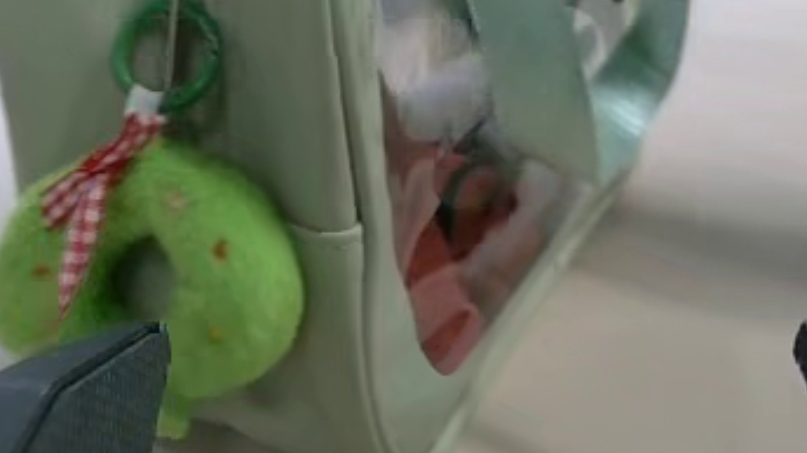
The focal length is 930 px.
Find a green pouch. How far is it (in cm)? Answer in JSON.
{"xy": [446, 80], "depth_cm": 22.0}
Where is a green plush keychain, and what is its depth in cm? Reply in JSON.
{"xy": [144, 188], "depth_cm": 17.4}
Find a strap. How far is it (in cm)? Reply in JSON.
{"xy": [571, 127], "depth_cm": 18.5}
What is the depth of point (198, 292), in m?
0.17
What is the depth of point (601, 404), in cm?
25.6
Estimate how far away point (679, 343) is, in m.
0.28
